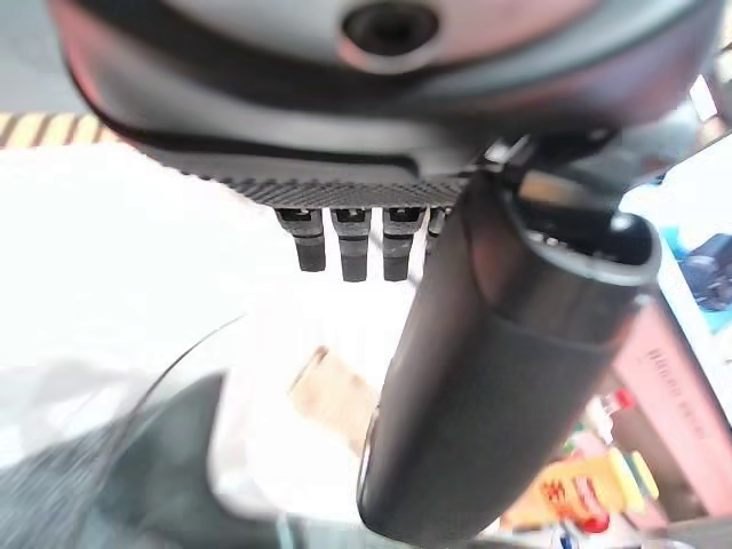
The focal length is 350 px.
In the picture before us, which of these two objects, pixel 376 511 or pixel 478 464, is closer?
pixel 478 464

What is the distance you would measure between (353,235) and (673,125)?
4.73 inches

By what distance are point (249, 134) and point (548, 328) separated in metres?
0.055

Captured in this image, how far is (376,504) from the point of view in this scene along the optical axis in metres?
0.106

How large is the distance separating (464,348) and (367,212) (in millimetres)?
83

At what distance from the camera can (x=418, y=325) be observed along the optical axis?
0.266 ft

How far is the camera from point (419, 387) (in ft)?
0.262

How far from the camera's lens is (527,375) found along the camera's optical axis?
60 mm

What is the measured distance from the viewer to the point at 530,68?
39 mm

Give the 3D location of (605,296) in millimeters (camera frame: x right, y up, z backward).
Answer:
(31, -1, -49)

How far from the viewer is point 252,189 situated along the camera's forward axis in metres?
0.080

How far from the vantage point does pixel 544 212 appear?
0.176ft

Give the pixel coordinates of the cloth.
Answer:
(332, 395)

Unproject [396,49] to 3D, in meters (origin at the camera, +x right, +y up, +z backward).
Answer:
(0.002, 0.028, -0.041)

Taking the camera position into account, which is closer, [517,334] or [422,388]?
[517,334]

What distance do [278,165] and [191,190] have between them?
3.414 feet

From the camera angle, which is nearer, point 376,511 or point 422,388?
point 422,388

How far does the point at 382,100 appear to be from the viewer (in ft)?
0.149
